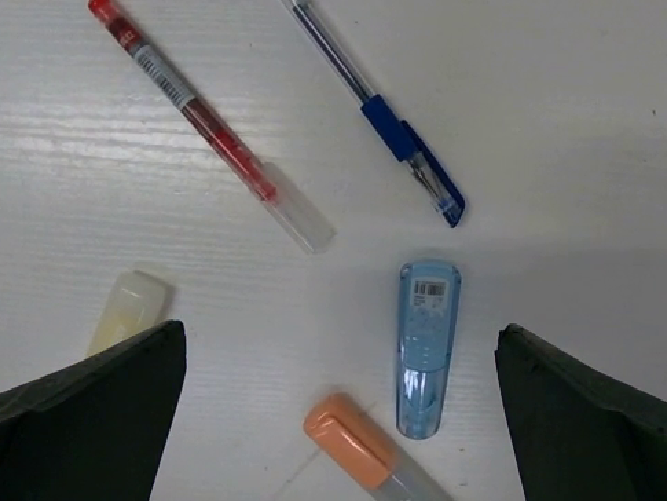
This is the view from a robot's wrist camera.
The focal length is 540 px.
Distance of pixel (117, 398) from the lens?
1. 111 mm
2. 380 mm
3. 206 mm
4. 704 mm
1.
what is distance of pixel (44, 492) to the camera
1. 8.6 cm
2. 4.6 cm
1.
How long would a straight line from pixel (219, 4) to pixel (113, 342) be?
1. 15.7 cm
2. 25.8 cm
1.
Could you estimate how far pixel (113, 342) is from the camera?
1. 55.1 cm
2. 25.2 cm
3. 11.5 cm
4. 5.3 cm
2.
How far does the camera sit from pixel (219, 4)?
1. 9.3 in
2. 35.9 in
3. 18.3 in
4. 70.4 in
1.
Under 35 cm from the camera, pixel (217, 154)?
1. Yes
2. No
1.
